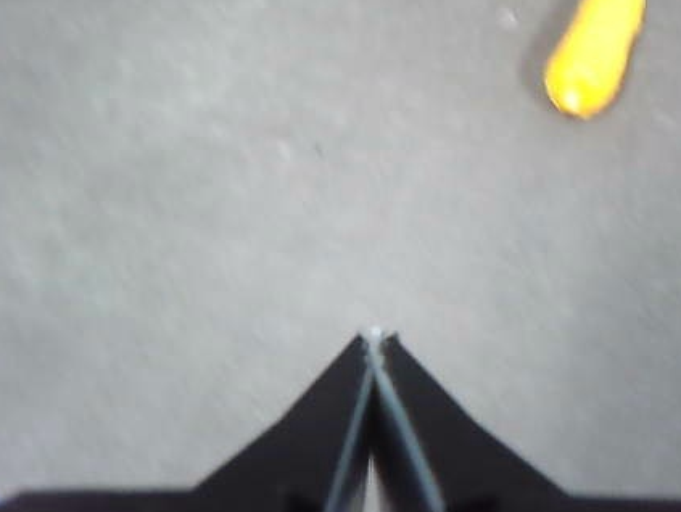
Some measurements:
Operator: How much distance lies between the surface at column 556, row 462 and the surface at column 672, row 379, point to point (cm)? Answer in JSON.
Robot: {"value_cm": 8.4}
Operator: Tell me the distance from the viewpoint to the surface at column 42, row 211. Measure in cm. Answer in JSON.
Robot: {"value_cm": 45.9}
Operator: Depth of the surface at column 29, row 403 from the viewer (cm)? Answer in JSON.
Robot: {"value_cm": 40.4}
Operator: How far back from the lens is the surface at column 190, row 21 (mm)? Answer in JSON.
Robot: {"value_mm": 532}
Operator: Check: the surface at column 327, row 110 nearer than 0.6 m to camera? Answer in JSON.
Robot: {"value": true}
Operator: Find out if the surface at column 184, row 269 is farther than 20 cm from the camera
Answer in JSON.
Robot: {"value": true}
